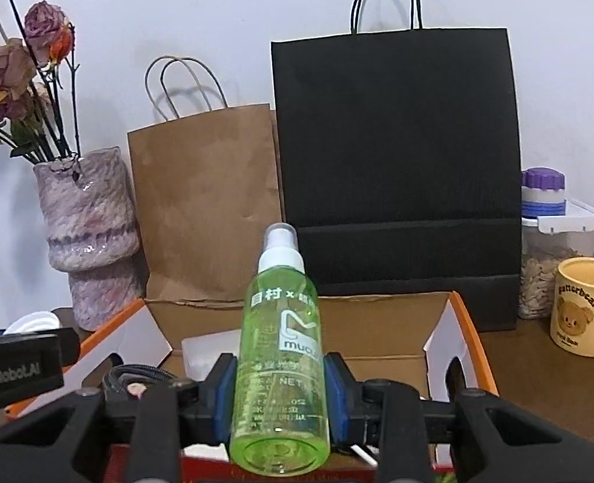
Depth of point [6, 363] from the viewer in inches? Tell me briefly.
About 4.2 inches from the camera.

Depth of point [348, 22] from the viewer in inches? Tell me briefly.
About 20.0 inches from the camera.

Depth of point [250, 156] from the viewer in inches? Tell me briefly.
About 20.2 inches from the camera.

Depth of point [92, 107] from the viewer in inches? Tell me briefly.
About 23.3 inches from the camera.

